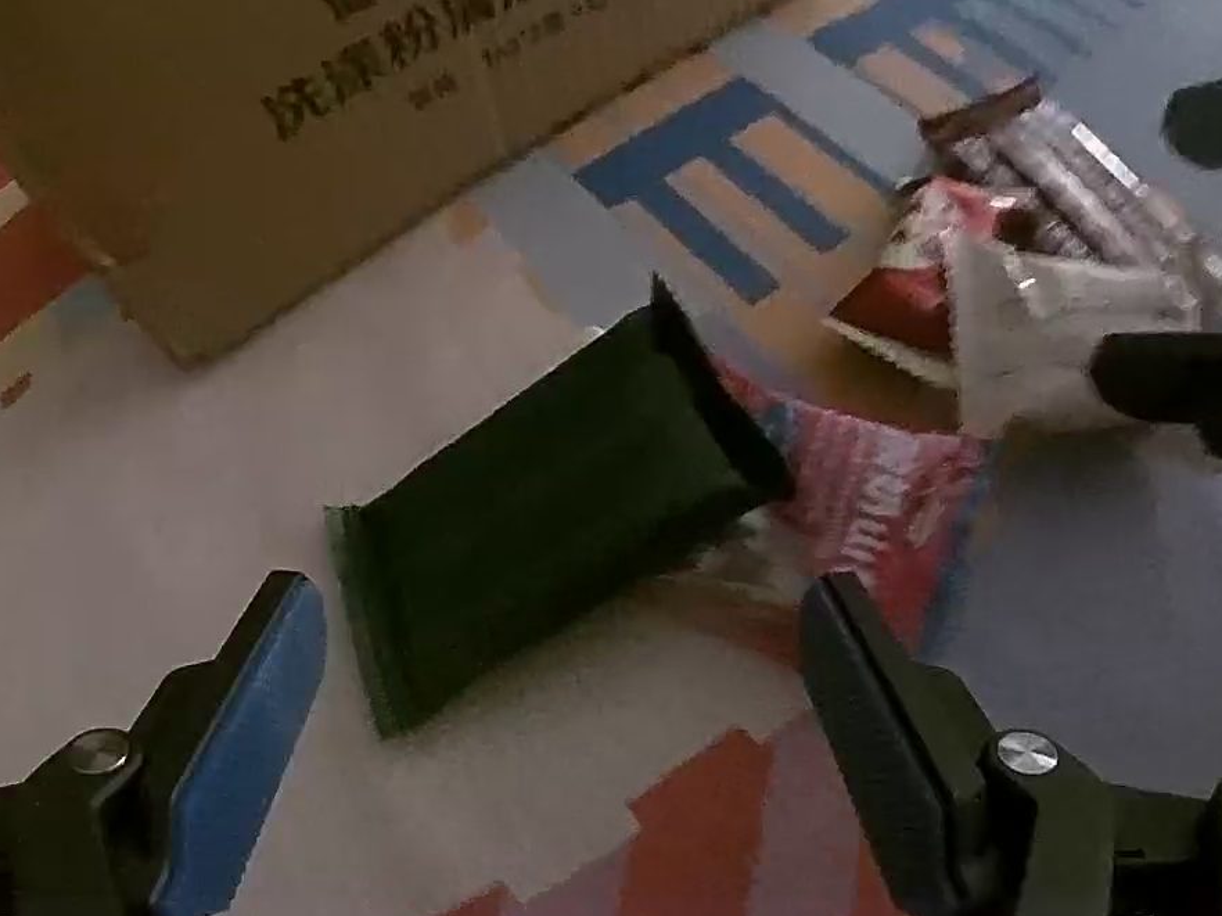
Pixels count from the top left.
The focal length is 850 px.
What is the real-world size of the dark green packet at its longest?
8.5 centimeters
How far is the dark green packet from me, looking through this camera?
15.2 centimeters
